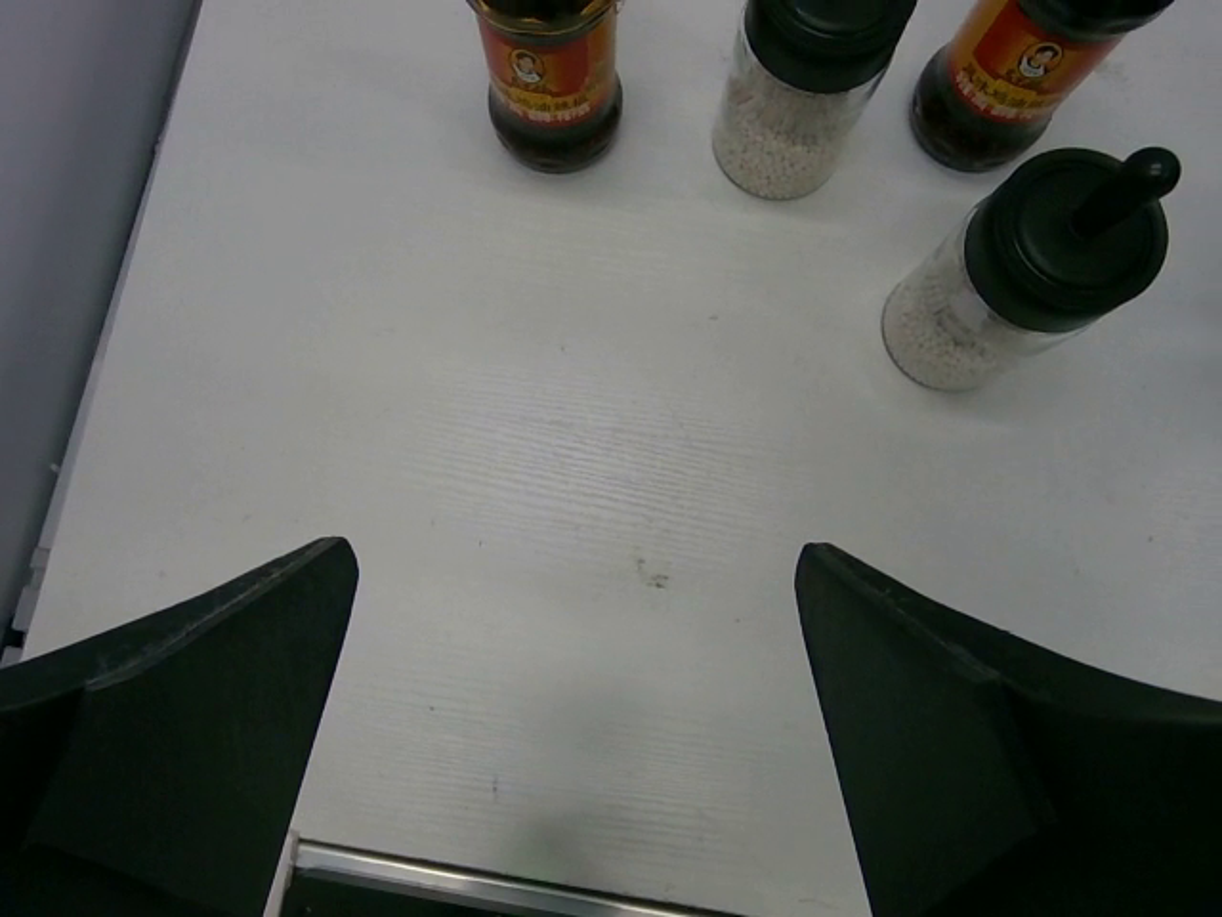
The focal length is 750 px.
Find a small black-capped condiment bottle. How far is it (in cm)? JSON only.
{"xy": [548, 48], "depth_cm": 28.1}
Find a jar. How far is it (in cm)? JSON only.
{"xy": [812, 58], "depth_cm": 27.3}
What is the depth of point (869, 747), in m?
0.110
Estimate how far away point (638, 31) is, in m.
0.386
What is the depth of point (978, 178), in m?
0.372
